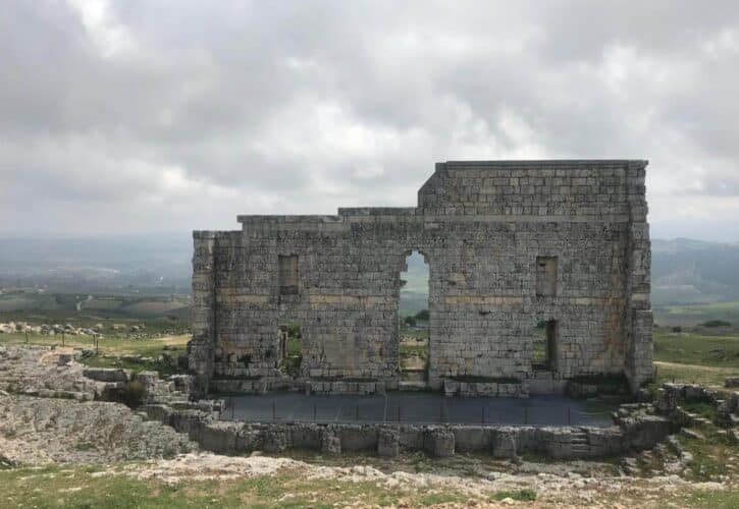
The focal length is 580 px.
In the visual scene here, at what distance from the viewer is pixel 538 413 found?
63.9 ft

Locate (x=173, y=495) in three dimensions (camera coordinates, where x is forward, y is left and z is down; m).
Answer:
(11.71, 3.93, 4.84)

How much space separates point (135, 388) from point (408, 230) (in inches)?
440

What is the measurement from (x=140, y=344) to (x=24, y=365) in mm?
7294

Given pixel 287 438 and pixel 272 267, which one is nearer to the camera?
pixel 287 438

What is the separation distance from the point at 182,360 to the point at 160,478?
438 inches

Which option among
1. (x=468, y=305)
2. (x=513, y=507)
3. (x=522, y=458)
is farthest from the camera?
(x=468, y=305)

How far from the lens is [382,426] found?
693 inches

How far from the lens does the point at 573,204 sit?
22.1m

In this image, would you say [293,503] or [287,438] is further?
[287,438]

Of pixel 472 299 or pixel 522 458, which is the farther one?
pixel 472 299

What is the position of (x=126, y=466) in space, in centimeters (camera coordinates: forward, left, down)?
(1356, 564, 494)

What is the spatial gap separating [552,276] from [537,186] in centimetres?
350

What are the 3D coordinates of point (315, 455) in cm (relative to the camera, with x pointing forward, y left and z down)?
(1705, 158, 588)

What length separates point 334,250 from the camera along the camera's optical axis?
22578 mm

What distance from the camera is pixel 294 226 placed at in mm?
22734

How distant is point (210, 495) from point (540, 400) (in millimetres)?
13351

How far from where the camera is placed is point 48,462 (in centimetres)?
1480

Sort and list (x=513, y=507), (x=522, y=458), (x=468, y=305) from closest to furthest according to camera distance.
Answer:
1. (x=513, y=507)
2. (x=522, y=458)
3. (x=468, y=305)

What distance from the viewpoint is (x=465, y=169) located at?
871 inches

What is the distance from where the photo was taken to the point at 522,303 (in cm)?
2219

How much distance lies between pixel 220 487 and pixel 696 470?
11.2 meters

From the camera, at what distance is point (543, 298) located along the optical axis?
22219 mm
